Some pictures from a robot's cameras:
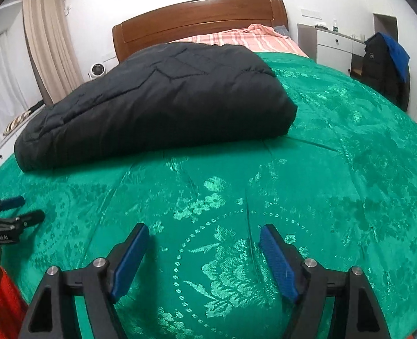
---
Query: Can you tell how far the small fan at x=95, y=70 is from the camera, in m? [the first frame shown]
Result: 1.693 meters
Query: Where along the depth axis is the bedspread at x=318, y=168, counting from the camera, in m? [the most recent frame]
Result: 0.151 meters
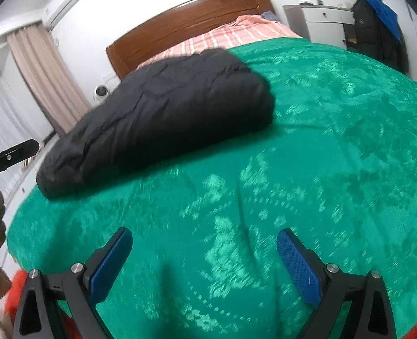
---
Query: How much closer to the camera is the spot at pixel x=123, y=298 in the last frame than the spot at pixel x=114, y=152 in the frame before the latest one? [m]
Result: 0.087 meters
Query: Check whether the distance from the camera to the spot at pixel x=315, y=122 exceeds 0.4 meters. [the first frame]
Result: no
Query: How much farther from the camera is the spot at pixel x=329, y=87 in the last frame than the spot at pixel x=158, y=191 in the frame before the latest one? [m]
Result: 0.077 meters
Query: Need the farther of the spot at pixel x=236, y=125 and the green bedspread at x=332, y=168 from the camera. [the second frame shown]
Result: the spot at pixel x=236, y=125
